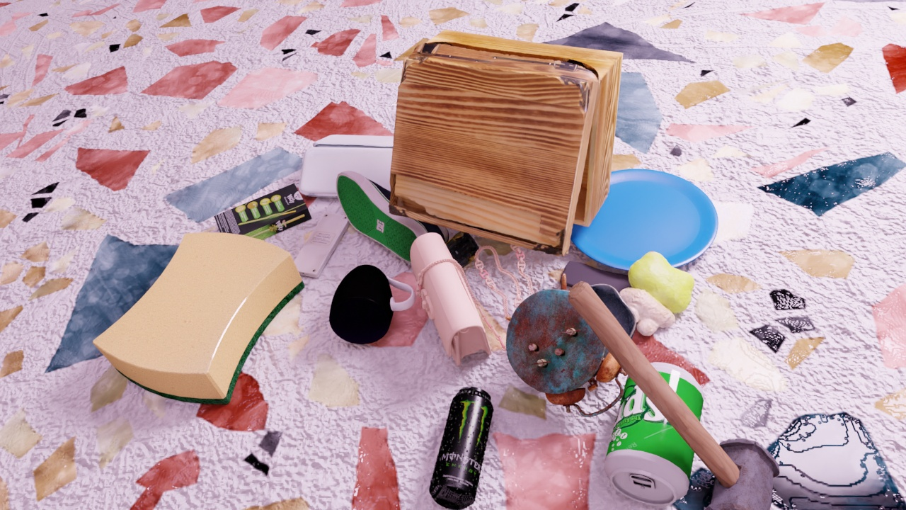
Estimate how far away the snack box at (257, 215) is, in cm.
111.6
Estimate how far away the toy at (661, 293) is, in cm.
87.1
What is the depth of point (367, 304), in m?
0.874
